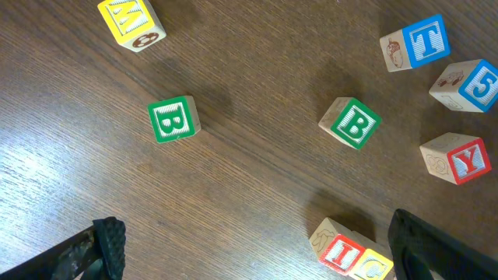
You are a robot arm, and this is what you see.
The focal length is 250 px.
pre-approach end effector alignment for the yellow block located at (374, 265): Right by 4.2 in, down by 4.6 in
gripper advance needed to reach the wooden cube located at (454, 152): 4.1 in
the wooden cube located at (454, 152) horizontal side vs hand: Right
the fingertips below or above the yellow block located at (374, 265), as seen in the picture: Above
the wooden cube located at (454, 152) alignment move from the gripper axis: Right by 6.4 in, down by 1.0 in
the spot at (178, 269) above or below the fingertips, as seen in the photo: Below
